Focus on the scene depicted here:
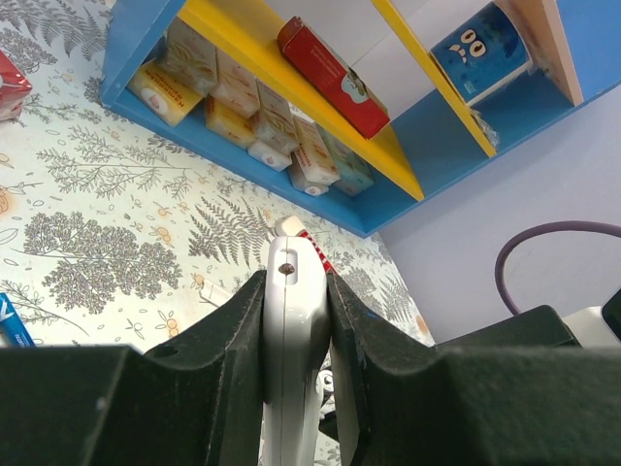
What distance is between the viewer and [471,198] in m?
0.772

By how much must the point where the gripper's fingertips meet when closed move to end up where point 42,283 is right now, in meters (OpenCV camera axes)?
(-0.185, 0.016, 0.120)

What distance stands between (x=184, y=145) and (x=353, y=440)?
45.1cm

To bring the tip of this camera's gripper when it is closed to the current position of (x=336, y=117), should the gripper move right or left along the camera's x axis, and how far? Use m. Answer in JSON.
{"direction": "right", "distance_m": 0.046}

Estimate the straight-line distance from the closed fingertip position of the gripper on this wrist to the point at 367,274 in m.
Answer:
0.547

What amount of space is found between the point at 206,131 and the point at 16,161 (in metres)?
0.239

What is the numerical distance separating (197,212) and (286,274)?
33.1 centimetres

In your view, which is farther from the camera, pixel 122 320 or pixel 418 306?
pixel 418 306

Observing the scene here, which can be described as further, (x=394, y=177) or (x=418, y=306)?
(x=418, y=306)

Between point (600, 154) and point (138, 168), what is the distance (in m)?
0.737

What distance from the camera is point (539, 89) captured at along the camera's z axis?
57.9cm

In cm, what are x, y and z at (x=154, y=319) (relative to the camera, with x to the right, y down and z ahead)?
(-12.6, 7.1, 32.3)

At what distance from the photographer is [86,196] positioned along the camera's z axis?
1.093 ft

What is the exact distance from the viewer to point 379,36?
0.913 metres

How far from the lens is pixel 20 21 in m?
0.377

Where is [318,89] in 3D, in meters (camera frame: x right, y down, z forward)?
(0.021, -0.197, 0.511)

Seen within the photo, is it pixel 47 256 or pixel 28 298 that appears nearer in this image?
pixel 28 298

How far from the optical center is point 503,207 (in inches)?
29.04

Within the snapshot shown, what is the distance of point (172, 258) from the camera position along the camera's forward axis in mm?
370

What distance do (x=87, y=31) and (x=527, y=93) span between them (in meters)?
0.622

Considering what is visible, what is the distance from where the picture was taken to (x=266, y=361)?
0.114 meters

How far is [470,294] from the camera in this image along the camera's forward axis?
2.523 ft

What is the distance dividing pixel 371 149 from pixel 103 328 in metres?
0.427

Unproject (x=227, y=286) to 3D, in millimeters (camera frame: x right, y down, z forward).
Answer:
(-81, 54, 407)

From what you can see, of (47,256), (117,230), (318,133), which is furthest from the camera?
(318,133)

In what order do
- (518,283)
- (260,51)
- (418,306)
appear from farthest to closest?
(418,306) > (518,283) > (260,51)

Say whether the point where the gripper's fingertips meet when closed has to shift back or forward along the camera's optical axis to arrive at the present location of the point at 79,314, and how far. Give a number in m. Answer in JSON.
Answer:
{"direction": "forward", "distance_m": 0.129}
